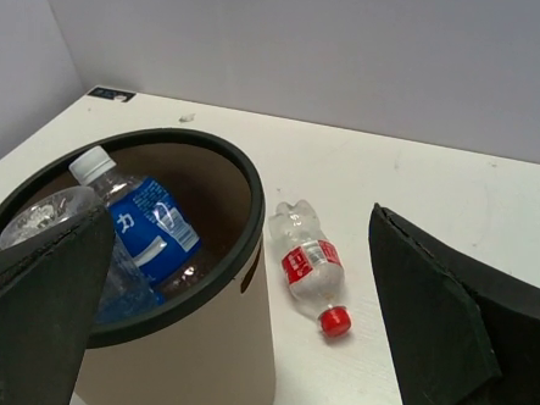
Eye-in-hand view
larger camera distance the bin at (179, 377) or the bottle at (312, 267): bottle
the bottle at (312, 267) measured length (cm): 15.5
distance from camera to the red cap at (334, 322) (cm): 48.2
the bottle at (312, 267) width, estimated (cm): 6.0
